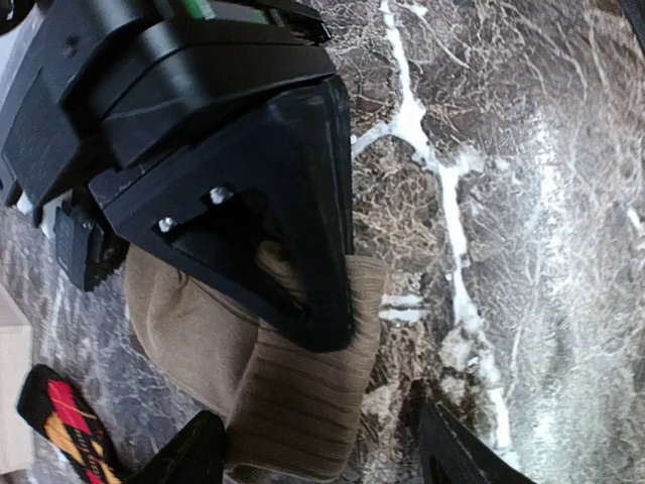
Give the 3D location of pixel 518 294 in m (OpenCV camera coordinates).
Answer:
(0.069, 0.017, 0.102)

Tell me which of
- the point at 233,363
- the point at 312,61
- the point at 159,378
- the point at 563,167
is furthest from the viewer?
the point at 159,378

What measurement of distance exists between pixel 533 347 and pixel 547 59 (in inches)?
4.31

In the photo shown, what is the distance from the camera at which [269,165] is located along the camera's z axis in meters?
0.064

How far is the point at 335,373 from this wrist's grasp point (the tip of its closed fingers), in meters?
0.019

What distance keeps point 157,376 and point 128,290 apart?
47mm

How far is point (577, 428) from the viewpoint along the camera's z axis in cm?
8.7

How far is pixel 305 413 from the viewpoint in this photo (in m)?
0.102

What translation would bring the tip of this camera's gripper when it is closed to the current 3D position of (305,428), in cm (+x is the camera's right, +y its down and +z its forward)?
(-0.5, 0.5, 0.8)

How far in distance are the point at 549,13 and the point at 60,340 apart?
33.6cm

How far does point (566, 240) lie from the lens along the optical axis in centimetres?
9.7

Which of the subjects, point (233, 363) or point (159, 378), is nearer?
point (233, 363)

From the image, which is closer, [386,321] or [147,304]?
[386,321]

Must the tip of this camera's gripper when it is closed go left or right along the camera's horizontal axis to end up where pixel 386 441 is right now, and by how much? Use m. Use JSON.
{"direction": "right", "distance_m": 0.025}

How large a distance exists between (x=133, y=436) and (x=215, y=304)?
11.3cm

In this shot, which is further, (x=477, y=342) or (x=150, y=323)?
(x=150, y=323)

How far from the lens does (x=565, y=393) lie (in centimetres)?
9.1

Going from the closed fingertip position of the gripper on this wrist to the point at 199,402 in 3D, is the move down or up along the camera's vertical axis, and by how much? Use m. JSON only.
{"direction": "down", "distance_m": 0.020}

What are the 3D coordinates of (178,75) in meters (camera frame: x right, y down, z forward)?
(-0.017, -0.021, 0.038)

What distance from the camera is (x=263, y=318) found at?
0.103 m

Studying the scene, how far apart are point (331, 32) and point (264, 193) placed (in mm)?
110

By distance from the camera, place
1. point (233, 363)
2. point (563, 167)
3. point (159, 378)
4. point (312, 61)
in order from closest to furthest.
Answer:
point (312, 61) → point (563, 167) → point (233, 363) → point (159, 378)

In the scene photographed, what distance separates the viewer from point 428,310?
11.3 centimetres

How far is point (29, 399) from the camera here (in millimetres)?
176

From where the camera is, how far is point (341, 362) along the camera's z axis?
0.106 metres

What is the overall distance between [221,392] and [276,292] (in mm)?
58

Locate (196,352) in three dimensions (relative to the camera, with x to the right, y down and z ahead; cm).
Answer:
(-4.8, 4.5, 13.2)
